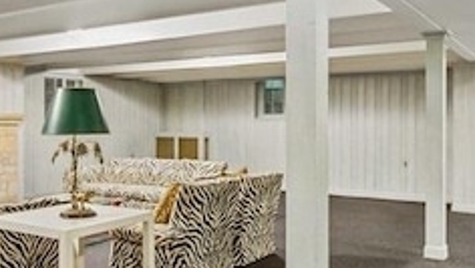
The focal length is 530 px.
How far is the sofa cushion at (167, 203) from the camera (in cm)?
424.2
